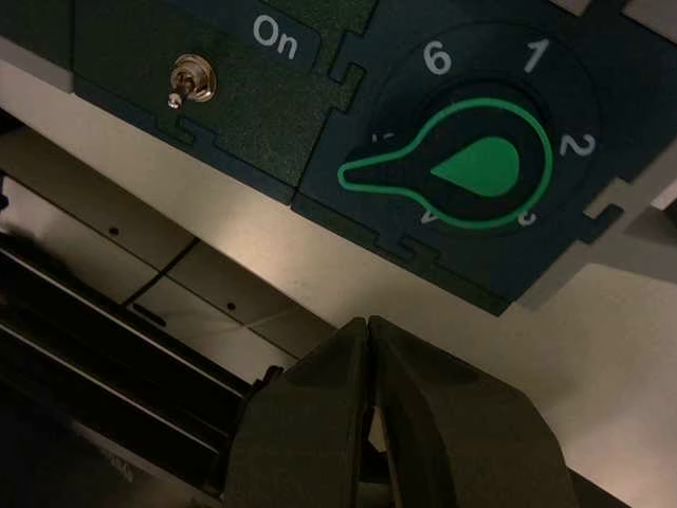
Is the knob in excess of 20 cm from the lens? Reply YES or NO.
NO.
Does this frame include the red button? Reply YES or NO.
NO.
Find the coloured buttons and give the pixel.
Not in this picture.
